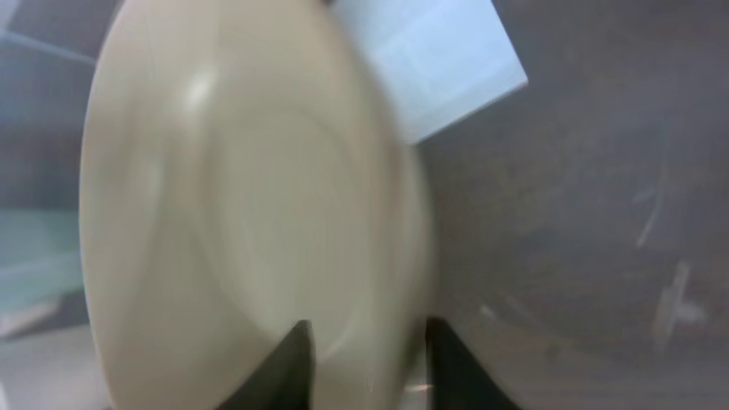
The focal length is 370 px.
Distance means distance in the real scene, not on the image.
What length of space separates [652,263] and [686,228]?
1.4 centimetres

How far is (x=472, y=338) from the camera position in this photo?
144 millimetres

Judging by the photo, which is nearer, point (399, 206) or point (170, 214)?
point (399, 206)

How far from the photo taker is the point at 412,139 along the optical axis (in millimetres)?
148

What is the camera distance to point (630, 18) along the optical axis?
109 millimetres

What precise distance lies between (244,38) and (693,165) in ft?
0.585

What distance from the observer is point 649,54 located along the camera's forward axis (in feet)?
0.352

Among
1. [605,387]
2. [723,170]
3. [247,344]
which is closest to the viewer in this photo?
[723,170]

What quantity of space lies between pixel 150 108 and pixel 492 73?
16.6 centimetres

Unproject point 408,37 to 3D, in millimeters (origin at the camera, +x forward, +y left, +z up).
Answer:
(144, -18, 65)

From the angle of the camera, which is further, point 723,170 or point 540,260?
point 540,260

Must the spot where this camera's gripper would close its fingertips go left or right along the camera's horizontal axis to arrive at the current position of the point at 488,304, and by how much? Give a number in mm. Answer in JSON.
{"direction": "right", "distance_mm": 48}

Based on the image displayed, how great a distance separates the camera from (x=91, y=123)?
191 mm

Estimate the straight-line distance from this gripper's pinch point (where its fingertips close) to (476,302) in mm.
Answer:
65

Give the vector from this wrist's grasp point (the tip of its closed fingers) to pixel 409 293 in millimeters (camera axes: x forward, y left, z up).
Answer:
(55, -20, -1)

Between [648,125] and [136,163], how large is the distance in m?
0.223

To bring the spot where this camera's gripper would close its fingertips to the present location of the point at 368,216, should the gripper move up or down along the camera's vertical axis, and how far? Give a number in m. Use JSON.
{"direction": "up", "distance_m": 0.029}

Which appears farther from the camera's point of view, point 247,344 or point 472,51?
point 247,344

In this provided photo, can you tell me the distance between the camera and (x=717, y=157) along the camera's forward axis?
0.335 feet

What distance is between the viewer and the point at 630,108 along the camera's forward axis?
0.364 ft

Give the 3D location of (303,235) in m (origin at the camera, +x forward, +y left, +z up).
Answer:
(0.173, 0.027, -0.015)

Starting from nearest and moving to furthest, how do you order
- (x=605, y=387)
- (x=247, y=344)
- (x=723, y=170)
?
1. (x=723, y=170)
2. (x=605, y=387)
3. (x=247, y=344)

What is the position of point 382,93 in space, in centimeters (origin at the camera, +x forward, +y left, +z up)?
(15.5, -0.9, 4.6)

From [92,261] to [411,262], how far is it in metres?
0.170

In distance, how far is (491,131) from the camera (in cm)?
13.2

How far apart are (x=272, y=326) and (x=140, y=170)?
0.109 meters

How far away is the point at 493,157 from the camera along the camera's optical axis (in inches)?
5.23
